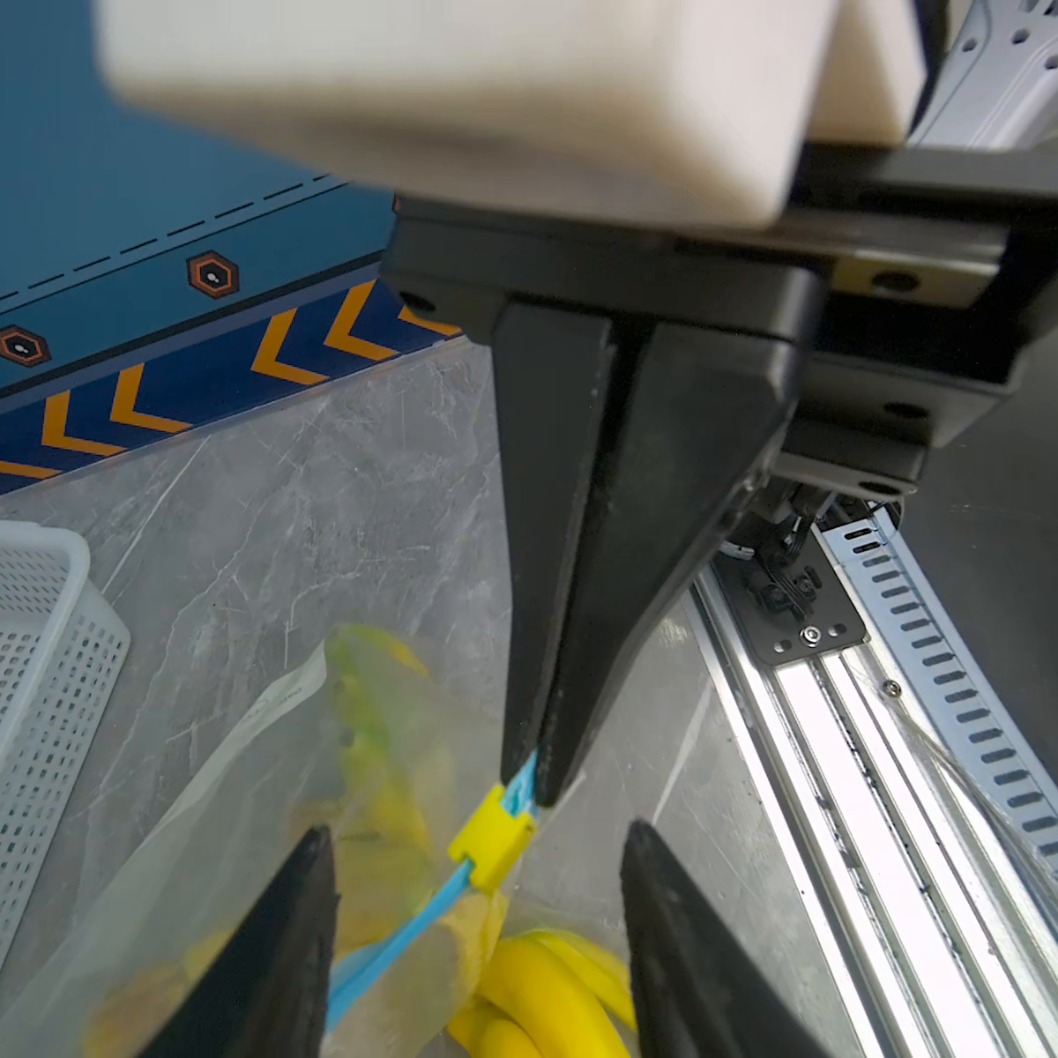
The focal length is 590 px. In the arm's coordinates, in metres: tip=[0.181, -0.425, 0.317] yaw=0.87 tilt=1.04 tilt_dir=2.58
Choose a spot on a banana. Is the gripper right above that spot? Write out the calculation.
Banana: pixel (532, 986)
Spot straight below the gripper: (499, 860)
Error right in the image ≈ -0.030 m, ignoring height (the point only appears right of the landing spot because of the viewpoint)
Error up in the image ≈ -0.034 m
Image right, in the arm's axes = (cos(yaw), sin(yaw)) = (cos(0.87), sin(0.87)) = (0.645, 0.764)
Image up, in the arm's axes = (-sin(yaw), cos(yaw)) = (-0.764, 0.645)
Move = error right × image right + error up × image up = -0.030 × (0.645, 0.764) + (-0.034) × (-0.764, 0.645) = (0.007, -0.045) m
Target = tip + move = (0.181, -0.425) + (0.007, -0.045) = (0.188, -0.470) m
Distance to move = √(0.007² + (-0.045)²) = 0.046 m
Lined up (within 0.02 m)? 0.046 ≥ 0.02, so no
